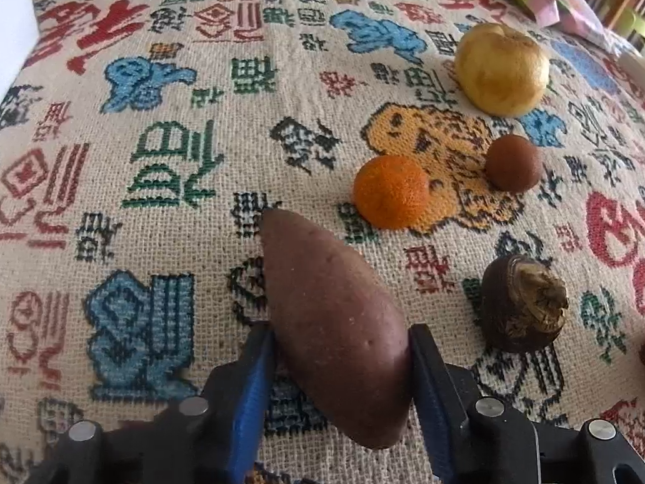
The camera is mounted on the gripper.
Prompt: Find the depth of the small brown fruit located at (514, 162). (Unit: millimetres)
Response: 181 mm.

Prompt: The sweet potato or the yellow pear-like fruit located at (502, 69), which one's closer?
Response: The sweet potato.

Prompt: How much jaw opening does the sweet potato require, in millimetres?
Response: 39 mm.

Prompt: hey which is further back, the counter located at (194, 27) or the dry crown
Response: The counter.

